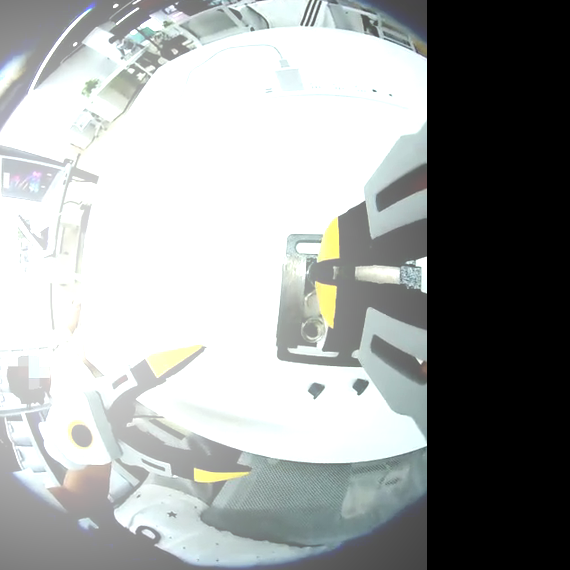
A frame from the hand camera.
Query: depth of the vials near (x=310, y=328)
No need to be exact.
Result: 5 in from the camera.
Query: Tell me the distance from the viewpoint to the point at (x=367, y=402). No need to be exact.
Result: The camera is 5 in from the point at (x=367, y=402).
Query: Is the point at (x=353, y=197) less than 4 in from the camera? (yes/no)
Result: No
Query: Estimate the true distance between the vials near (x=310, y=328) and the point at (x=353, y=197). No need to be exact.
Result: Estimated: 6 in.
